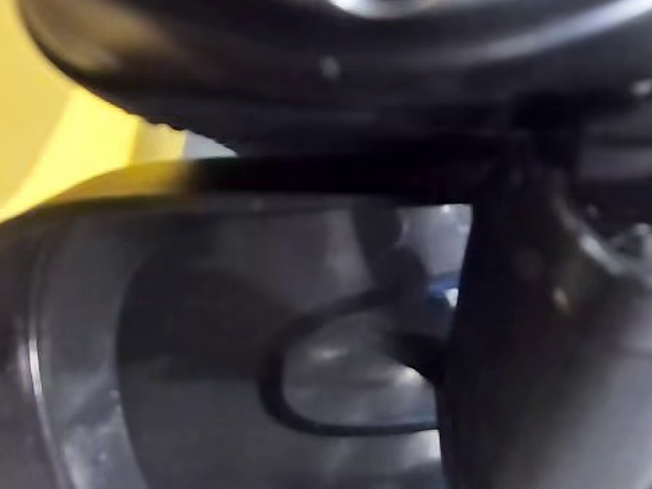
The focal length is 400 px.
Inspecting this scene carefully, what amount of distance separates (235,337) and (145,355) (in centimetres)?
2.3

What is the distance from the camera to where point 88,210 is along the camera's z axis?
80mm

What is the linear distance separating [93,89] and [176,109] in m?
0.014

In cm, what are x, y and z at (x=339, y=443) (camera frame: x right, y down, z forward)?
(0.4, 5.9, 11.9)

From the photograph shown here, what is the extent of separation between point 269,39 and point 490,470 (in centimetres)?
7.5

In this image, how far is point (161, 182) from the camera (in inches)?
3.22

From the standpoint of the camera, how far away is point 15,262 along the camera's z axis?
3.35 inches

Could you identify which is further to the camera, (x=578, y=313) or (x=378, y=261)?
(x=378, y=261)

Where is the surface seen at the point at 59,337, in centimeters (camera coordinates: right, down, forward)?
(-5.8, 2.0, 9.8)

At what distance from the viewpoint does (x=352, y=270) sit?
98mm

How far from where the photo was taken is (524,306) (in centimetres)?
5.3

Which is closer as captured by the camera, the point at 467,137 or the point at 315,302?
the point at 467,137

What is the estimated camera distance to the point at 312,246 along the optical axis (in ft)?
0.315

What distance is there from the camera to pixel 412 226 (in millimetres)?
94

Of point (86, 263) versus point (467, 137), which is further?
point (86, 263)

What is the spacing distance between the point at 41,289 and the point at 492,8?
9.8 cm

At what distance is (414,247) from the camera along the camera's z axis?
0.315ft

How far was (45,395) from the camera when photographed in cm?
9.8

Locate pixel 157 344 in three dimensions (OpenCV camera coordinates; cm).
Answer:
(-4.1, 2.5, 10.7)

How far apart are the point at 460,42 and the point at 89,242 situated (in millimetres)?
84

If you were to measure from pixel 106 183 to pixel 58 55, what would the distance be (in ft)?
0.098
